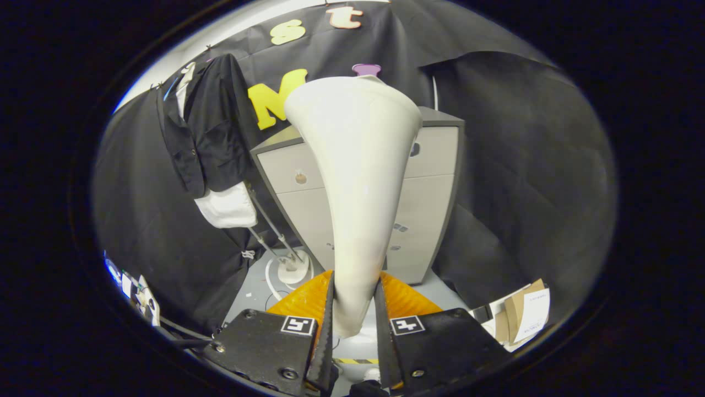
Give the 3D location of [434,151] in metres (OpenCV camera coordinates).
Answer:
(0.178, -0.132, 0.366)

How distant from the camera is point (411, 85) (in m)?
0.679

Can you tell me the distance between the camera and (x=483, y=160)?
538 mm

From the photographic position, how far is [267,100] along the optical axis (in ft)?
2.223

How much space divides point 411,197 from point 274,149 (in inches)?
14.66

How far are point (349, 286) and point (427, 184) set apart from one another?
38.5cm

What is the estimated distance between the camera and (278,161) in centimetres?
39.4

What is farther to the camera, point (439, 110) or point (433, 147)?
point (439, 110)

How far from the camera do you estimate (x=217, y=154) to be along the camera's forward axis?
0.416 meters

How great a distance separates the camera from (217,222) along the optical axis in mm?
566

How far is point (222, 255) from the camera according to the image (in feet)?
3.300

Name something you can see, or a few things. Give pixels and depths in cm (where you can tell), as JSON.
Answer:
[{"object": "floor", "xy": [248, 286]}, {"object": "steamer", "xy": [356, 182]}, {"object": "grey cabinet", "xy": [434, 182], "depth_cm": 41.9}, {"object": "shirt hem", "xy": [229, 207], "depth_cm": 51.4}, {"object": "clothes", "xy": [206, 123]}, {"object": "striped tape strip", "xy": [356, 361]}]

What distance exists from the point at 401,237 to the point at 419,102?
771 millimetres

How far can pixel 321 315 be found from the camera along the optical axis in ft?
0.248

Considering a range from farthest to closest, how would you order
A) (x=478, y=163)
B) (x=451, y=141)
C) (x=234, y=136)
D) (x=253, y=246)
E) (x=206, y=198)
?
1. (x=253, y=246)
2. (x=478, y=163)
3. (x=206, y=198)
4. (x=234, y=136)
5. (x=451, y=141)

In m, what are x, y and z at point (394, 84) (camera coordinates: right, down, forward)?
(0.186, -0.672, 0.687)

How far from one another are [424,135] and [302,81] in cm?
73.2

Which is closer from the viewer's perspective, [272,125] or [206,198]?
[206,198]
